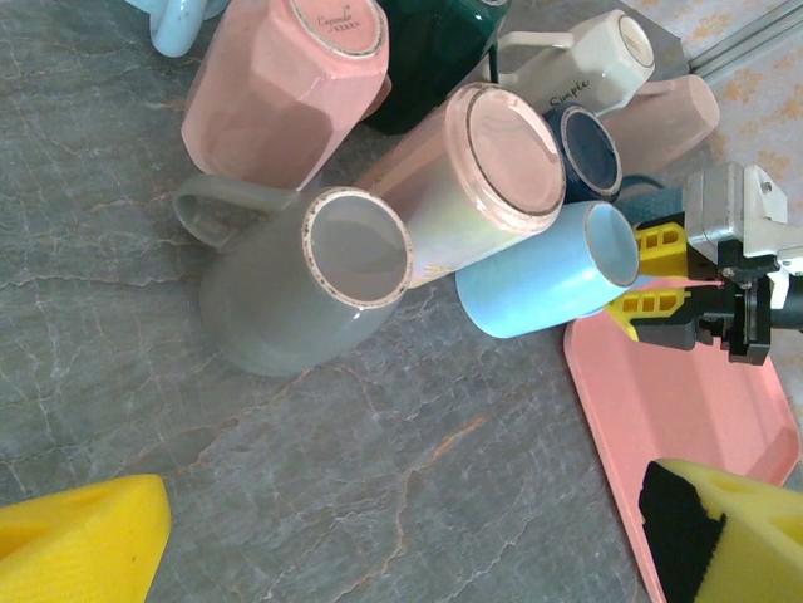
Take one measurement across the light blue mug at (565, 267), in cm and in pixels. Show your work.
True size ≈ 12.2 cm
Edges: (475, 324), (630, 227)
Apparent size = √((630 - 475)² + (324 - 227)²) = 183 px
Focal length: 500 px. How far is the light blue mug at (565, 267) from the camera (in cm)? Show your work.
Depth = focal length · true size / apparent size = 500 · 12.2 / 183 = 33.3 cm
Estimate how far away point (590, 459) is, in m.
0.404
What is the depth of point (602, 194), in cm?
34.7
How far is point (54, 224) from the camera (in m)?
0.231
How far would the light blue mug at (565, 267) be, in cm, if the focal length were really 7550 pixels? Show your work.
Depth = focal length · true size / apparent size = 7550 · 12.2 / 183 = 503.3 cm
